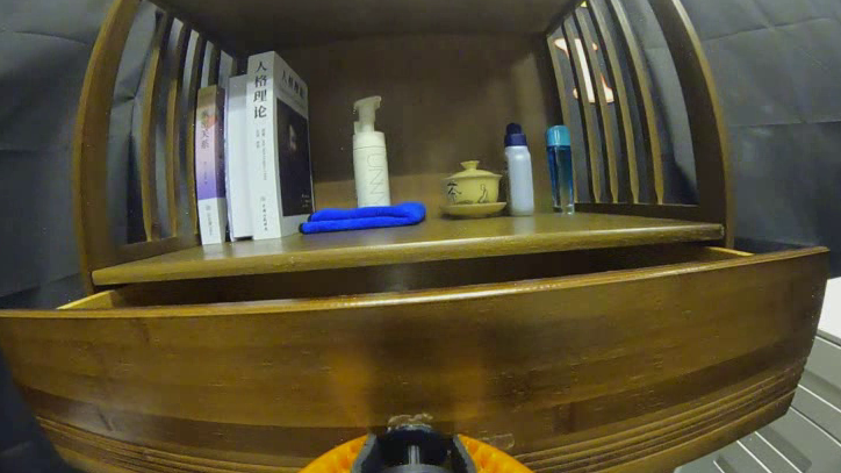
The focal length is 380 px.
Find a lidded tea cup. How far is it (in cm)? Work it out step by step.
Location: (473, 188)
Edges: (443, 189), (500, 189)
Span in pixels = 500 - 443 = 57 px
Actual span ≈ 7.1 cm
Depth = focal length * actual span / span in pixels = 380 * 7.1 / 57 = 47.3 cm
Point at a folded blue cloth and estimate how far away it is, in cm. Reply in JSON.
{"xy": [364, 216], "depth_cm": 42.4}
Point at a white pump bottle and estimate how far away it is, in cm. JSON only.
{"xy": [369, 153], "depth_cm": 44.9}
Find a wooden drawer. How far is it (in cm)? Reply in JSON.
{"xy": [403, 357], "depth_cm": 14.1}
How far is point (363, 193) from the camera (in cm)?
46.3
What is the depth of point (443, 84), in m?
0.528
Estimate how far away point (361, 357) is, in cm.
14.1
